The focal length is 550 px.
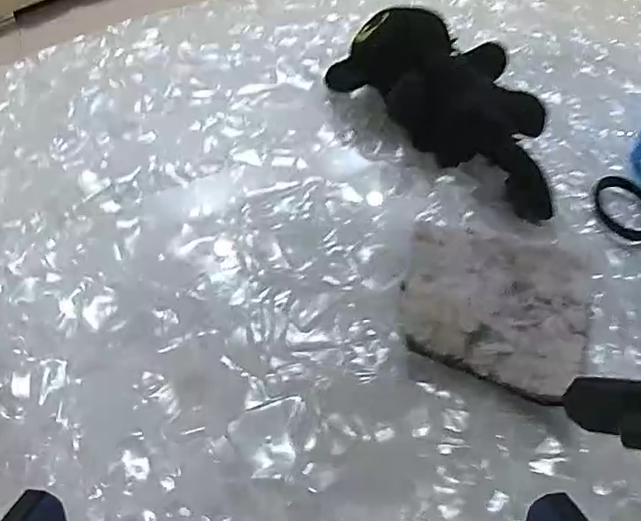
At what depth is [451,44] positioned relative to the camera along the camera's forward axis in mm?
311

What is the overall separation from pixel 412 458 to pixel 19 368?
185 millimetres

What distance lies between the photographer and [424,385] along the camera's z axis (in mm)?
228

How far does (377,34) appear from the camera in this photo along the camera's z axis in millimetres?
298

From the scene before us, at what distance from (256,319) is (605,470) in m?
0.175

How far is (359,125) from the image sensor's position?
325 mm

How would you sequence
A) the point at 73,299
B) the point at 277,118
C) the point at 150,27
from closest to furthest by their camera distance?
the point at 73,299, the point at 277,118, the point at 150,27

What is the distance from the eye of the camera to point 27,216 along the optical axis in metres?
0.282

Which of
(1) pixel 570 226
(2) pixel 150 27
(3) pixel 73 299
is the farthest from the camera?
(2) pixel 150 27

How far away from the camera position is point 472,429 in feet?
0.711

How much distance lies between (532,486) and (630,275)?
13.7 cm

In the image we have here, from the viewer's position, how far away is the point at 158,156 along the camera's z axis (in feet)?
1.009

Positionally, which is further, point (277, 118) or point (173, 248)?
point (277, 118)

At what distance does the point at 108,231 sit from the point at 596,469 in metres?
0.267

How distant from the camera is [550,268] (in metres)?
0.254

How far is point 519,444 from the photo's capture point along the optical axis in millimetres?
213

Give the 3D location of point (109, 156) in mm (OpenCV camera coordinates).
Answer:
(-126, -66, 309)

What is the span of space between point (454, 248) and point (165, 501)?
0.173 meters

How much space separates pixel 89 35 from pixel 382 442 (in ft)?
1.270

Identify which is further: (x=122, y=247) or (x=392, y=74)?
(x=392, y=74)

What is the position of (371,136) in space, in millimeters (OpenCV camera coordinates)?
(31, -75, 319)

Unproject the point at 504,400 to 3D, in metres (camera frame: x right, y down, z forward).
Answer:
(0.082, 0.060, 0.224)
